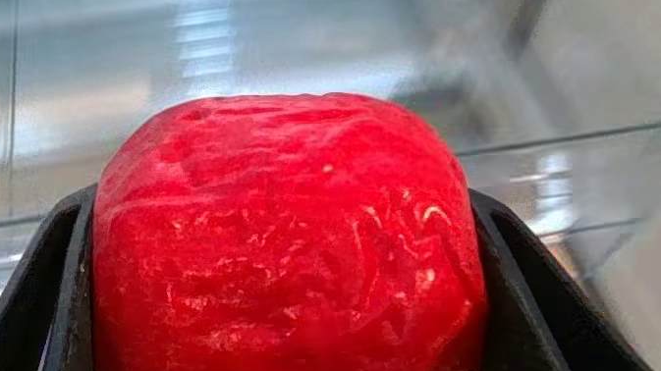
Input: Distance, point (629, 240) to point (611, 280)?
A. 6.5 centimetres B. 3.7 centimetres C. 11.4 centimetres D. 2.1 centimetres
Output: B. 3.7 centimetres
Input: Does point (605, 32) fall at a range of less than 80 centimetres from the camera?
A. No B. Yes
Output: B. Yes
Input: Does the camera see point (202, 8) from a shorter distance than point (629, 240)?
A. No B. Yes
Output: A. No
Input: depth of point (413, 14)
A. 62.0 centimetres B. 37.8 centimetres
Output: A. 62.0 centimetres
